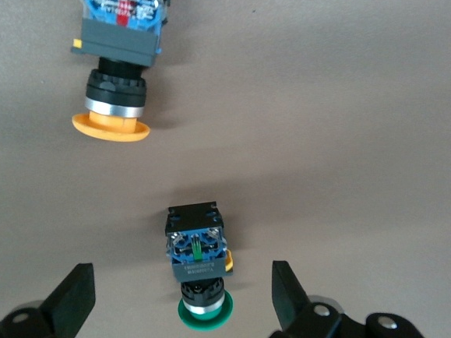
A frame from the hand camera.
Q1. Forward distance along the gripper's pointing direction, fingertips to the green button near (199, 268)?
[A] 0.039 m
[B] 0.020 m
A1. [B]

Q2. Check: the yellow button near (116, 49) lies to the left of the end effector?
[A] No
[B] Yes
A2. [B]

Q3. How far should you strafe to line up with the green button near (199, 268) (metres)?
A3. 0.008 m right.

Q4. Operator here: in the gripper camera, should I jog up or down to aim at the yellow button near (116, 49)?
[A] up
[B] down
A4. [A]

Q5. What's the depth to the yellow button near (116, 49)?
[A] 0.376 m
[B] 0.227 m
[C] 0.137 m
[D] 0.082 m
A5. [C]

